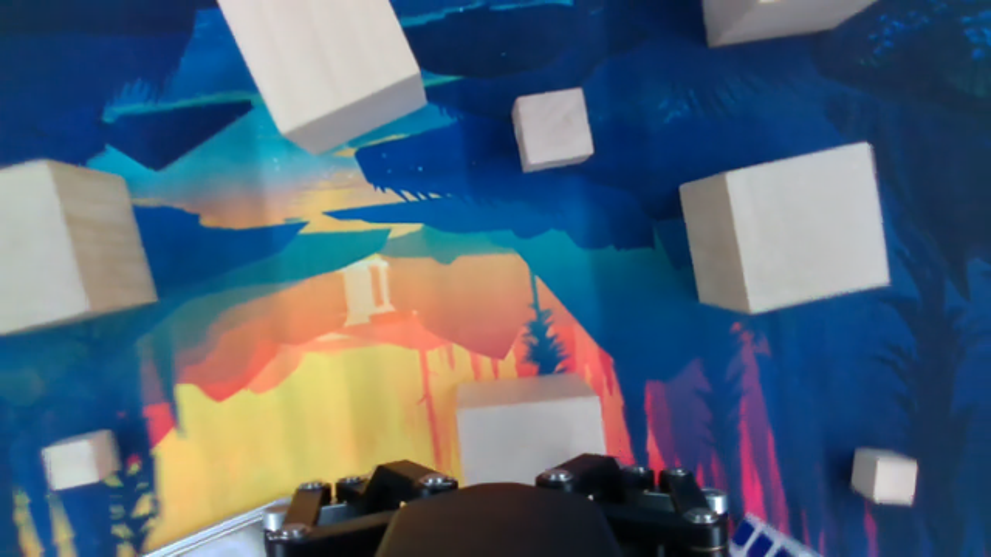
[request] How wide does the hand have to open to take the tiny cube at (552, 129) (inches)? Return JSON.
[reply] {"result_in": 1.3}
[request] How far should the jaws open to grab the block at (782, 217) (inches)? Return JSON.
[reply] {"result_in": 2.2}
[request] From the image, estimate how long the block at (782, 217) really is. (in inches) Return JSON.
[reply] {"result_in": 3.2}
